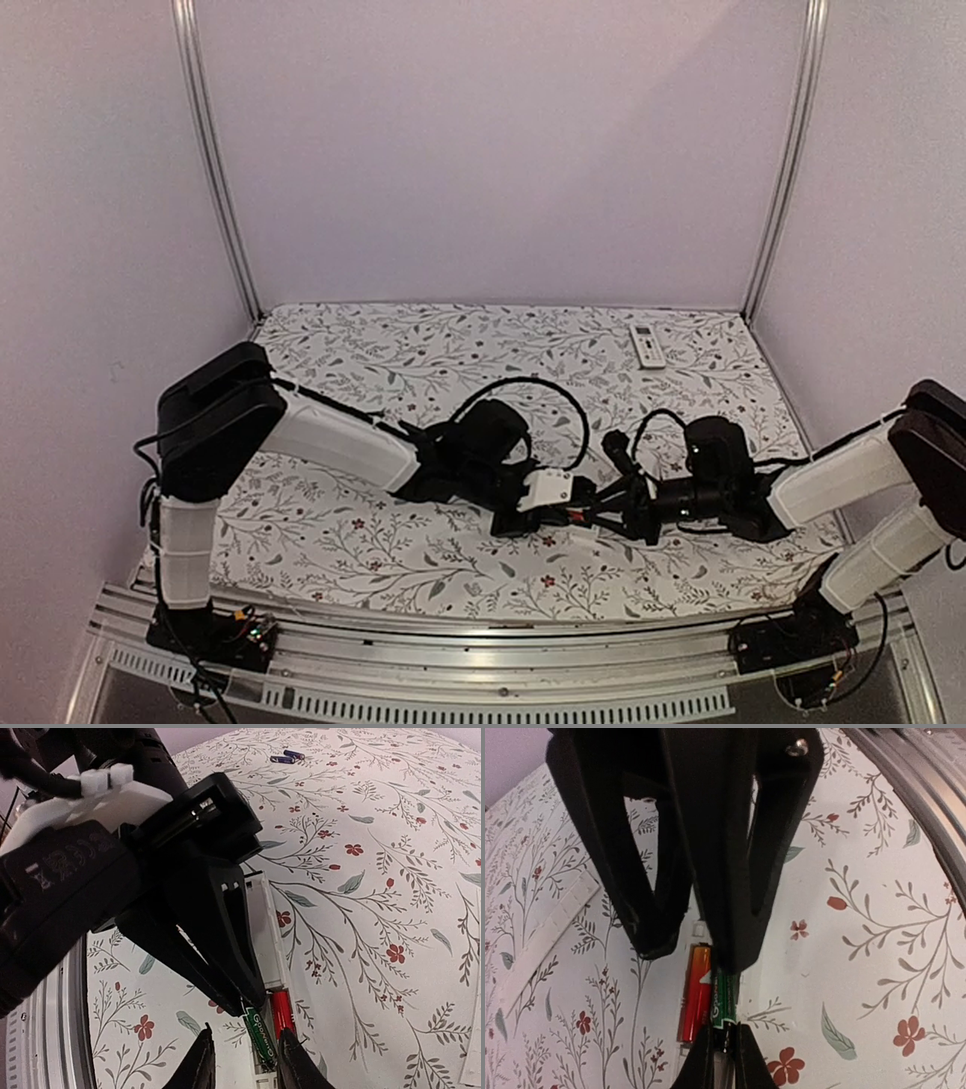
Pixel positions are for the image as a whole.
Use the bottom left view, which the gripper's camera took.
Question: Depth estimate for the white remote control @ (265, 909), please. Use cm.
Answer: 16.9

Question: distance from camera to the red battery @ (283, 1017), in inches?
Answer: 5.0

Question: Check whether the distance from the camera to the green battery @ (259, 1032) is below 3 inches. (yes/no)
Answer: No.

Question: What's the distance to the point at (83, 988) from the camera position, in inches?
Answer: 8.0

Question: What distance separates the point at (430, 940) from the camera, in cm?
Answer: 14.4

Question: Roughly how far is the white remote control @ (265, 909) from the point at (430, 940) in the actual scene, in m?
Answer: 0.121

